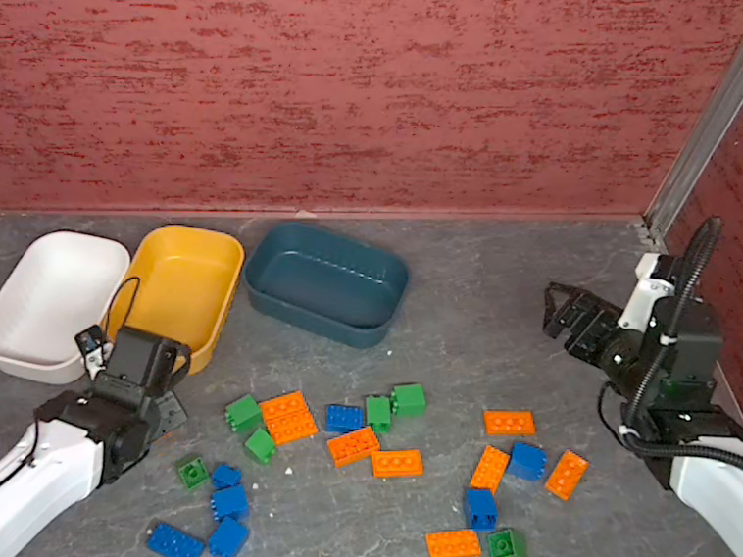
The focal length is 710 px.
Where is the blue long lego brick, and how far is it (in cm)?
(169, 542), 86.6 cm
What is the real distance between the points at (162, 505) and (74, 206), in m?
0.606
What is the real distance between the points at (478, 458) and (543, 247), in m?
0.434
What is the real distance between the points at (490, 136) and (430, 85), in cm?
14.8
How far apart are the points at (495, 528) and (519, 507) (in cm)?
5.1
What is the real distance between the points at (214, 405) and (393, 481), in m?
0.264
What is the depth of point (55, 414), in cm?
61.5
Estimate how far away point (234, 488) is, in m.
0.913
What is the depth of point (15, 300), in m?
1.092
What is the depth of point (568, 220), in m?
1.252
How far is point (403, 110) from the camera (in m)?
1.093
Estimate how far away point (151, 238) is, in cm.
112.3
